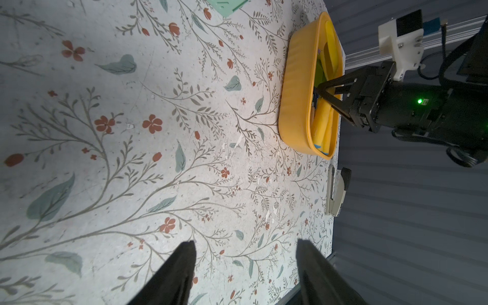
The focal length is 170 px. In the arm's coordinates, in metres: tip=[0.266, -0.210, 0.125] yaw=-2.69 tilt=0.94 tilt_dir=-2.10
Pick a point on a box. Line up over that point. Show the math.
Box: pixel (296, 105)
Spot straight below the gripper: (160, 208)
Gap right in the image ≈ 0.200 m
Gap up in the image ≈ 0.122 m
Image right, in the arm's axes = (cos(yaw), sin(yaw)) = (cos(-2.69), sin(-2.69)) = (-0.900, -0.436)
Image up, in the arm's axes = (-sin(yaw), cos(yaw)) = (0.436, -0.900)
Move = gap right · image right + gap up · image up = 0.200 · (-0.900, -0.436) + 0.122 · (0.436, -0.900) = (-0.127, -0.197) m
New position = tip + move = (0.266, -0.210) + (-0.127, -0.197) = (0.139, -0.407) m
Distance to move = √((-0.127)² + (-0.197)²) = 0.234 m
Lined up before moving (within 0.02 m)? 0.234 ≥ 0.02, so no
